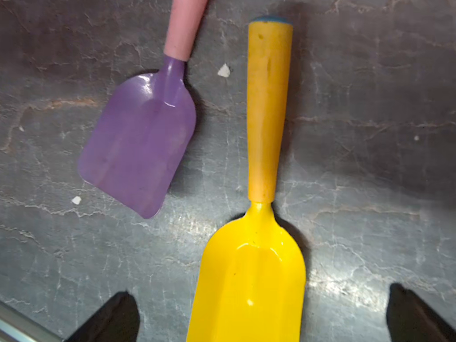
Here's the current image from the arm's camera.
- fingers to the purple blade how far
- ~15.5 centimetres
